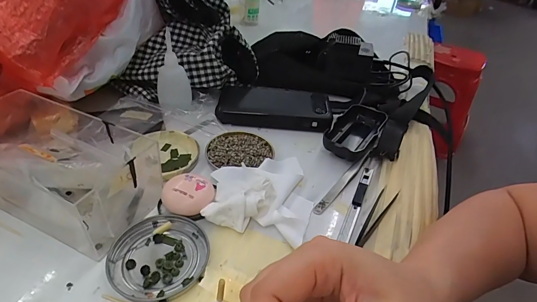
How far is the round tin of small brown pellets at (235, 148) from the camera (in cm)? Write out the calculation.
Edges: (205, 153), (273, 149)
Real size ~ 8.2 cm
Size in the image = sqrt((273 - 205)**2 + (153 - 149)**2) = 68 px
Focal length ~ 320 px
Distance from the camera = focal length * real size / size in the image = 320 * 8.2 / 68 = 38.6 cm
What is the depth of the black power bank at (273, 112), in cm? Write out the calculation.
Edges: (217, 104), (332, 112)
Real size ~ 16.5 cm
Size in the image = sqrt((332 - 217)**2 + (112 - 104)**2) = 115 px
Distance from the camera = focal length * real size / size in the image = 320 * 16.5 / 115 = 45.9 cm
